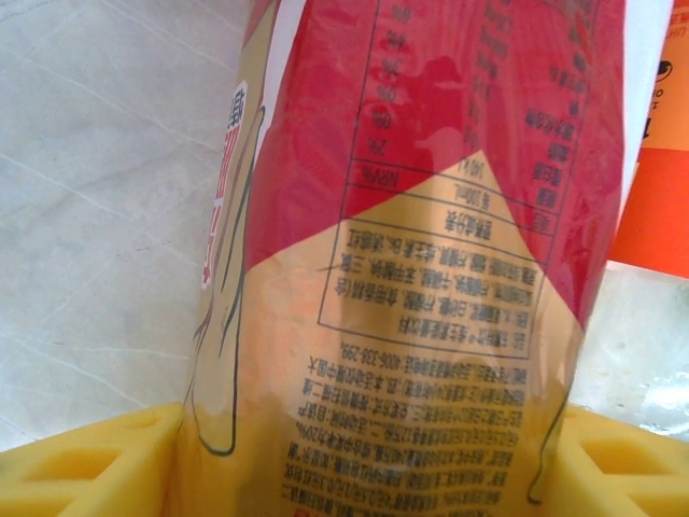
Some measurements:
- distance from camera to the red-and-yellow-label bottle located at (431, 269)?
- About 54 millimetres
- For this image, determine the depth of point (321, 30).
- About 55 millimetres
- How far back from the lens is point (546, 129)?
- About 58 millimetres
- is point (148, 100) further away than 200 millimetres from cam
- No
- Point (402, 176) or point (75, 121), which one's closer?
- Point (402, 176)
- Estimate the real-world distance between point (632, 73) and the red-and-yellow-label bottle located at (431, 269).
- About 44 millimetres
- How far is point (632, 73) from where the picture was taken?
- About 62 millimetres
